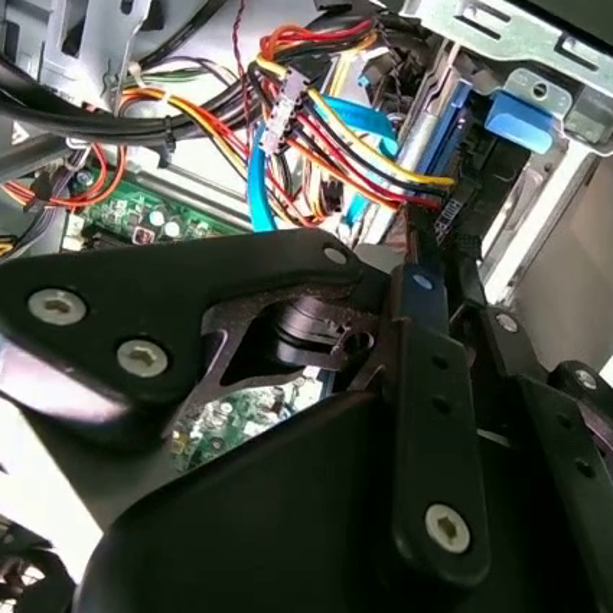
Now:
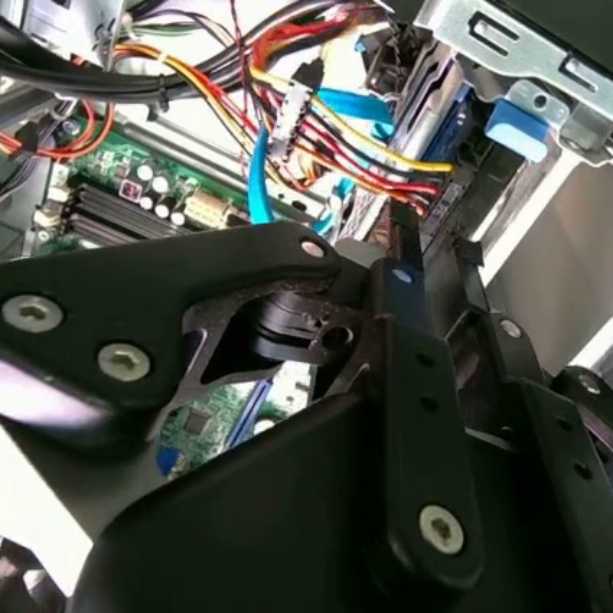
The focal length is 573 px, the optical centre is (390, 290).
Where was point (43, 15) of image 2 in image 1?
[54, 66]
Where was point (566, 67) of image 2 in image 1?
[562, 46]
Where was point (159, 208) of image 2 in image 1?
hidden
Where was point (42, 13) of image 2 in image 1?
[53, 64]
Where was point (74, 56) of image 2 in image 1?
[85, 104]
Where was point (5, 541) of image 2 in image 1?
[16, 609]
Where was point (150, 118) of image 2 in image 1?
[161, 166]
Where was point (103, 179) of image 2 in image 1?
[116, 228]
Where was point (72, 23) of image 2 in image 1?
[81, 72]
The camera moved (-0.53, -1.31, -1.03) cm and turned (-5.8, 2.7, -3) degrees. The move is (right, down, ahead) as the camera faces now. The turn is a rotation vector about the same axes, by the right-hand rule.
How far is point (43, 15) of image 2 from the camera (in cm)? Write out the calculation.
In image 1: (54, 66)
Lens distortion: small
Corrected for the turn = (54, 66) rotated by (5.8, -2.7, 3) degrees = (14, -32)
Parallax in y = -32 - 15 = -47 px
Pixels from centre = -32 - 290 = -322 px
Depth = (focal length × move down - pixels from centre × move ahead) / parallax = (573 × (-1.31) - (-322) × (-1.03)) / (-47) = (-750.63 - 331.66) / (-47) = -1082.29 / (-47) = 23.0 cm
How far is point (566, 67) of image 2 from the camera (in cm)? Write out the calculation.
In image 1: (562, 46)
Lens distortion: small
Corrected for the turn = (562, 46) rotated by (5.8, -2.7, 3) degrees = (555, -13)
Parallax in y = -13 - 67 = -80 px
Pixels from centre = -13 - 290 = -303 px
Depth = (focal length × move down - pixels from centre × move ahead) / parallax = (573 × (-1.31) - (-303) × (-1.03)) / (-80) = (-750.63 - 312.09) / (-80) = -1062.72 / (-80) = 13.3 cm
